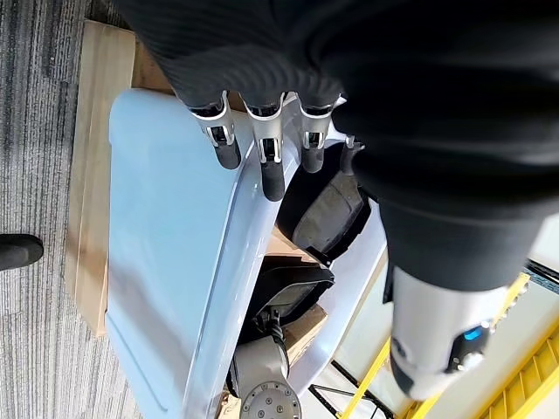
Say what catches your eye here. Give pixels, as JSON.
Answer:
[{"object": "box wall", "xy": [167, 253]}, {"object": "wooden board", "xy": [97, 175]}]

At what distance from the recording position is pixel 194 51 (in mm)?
72

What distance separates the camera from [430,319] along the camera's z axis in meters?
0.07

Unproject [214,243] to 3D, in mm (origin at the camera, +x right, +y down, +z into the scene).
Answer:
(-58, 14, 222)

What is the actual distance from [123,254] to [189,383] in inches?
9.29

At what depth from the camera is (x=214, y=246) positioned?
0.728 ft

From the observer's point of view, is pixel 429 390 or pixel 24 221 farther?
pixel 24 221

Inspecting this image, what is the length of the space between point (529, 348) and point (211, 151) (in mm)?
1855

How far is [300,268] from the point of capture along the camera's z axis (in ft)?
1.37

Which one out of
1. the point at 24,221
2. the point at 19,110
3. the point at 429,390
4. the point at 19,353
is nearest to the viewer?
the point at 429,390

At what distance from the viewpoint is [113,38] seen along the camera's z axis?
43.8 centimetres

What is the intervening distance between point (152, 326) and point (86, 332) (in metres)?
0.68

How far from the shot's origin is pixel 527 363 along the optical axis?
1377 millimetres

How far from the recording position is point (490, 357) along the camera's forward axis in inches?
57.36

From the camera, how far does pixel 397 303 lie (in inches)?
3.12

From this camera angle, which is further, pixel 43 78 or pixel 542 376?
pixel 542 376

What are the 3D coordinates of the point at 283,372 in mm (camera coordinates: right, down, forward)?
(-3, 168, 313)

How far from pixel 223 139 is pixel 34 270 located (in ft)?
2.52
